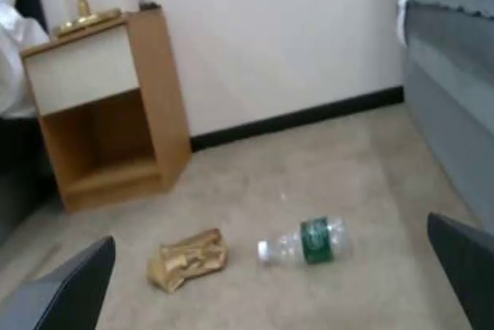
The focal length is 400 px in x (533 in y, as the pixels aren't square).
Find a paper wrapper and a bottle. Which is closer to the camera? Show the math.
Paper wrapper: pixel (200, 255), depth ≈ 85.8 cm
Bottle: pixel (320, 241), depth ≈ 76.0 cm
Comparison: 76.0 < 85.8
Closer: bottle
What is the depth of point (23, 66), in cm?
124.7
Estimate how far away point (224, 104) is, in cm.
153.6
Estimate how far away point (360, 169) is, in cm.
108.2
